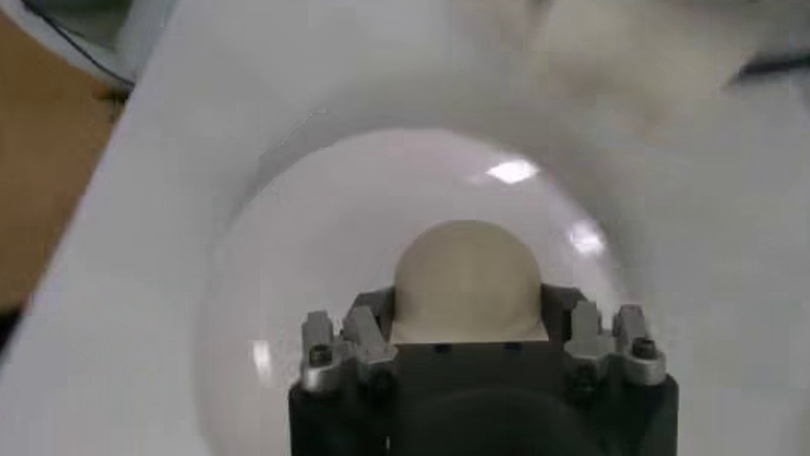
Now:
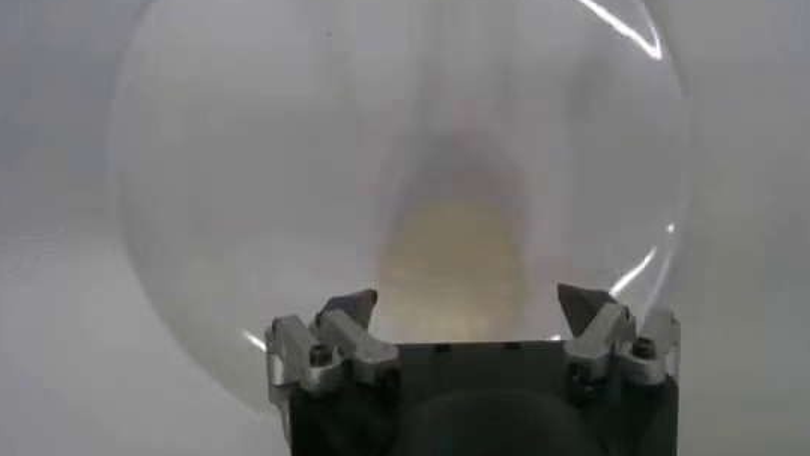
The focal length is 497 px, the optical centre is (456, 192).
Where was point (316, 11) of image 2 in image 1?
[393, 213]
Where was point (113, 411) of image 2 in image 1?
[123, 435]
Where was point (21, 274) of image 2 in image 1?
[104, 309]
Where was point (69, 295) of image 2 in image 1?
[130, 339]
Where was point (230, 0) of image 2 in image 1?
[337, 187]
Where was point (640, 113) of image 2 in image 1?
hidden
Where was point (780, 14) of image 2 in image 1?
[728, 349]
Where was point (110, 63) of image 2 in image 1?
[232, 185]
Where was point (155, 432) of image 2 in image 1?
out of view
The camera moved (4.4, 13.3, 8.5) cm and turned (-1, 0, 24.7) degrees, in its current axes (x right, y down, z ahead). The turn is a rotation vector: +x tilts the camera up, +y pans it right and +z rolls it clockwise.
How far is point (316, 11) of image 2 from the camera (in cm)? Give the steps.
In image 1: (393, 213)
Lens distortion: small
With the camera's turn undone = (393, 213) rotated by (1, 0, -24.7) degrees = (406, 229)
Shift in y = 229 - 11 = 218 px
Pixels from centre = 229 - 192 = 37 px
Depth = (focal length * move down - pixels from centre * move ahead) / shift = (497 * 13.3 - 37 * 8.5) / 218 = (6610.1 - 314.5) / 218 = 6295.6 / 218 = 28.9 cm
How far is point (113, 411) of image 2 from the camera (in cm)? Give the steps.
In image 1: (123, 435)
Lens distortion: small
With the camera's turn undone = (123, 435) rotated by (1, 0, -24.7) degrees = (255, 540)
Shift in x = 255 - 113 = 142 px
Pixels from centre = 255 - 456 = -201 px
Depth = (focal length * move right - pixels from centre * move ahead) / shift = (497 * 4.4 - (-201) * 8.5) / 142 = (2186.8 - (-1708.5)) / 142 = 3895.3 / 142 = 27.4 cm
